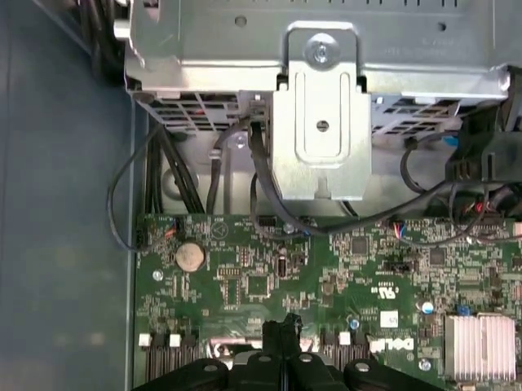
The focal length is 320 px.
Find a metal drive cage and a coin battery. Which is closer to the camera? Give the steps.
Metal drive cage: at (321, 123), depth ≈ 16.1 cm
Coin battery: at (191, 255), depth ≈ 23.1 cm
Depths: 16.1 < 23.1
Closer to the camera: metal drive cage
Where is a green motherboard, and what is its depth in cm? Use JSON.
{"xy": [261, 276], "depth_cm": 23.8}
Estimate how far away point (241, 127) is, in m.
0.221
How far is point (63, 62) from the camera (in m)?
0.151
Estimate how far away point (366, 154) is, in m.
0.158
